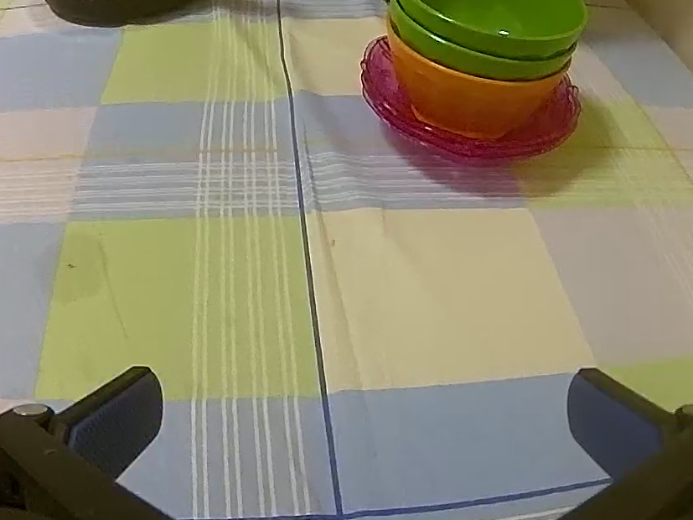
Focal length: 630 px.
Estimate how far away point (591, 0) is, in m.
0.75
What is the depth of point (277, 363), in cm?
36.5
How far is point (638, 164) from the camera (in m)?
0.52
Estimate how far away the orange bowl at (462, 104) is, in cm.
47.7
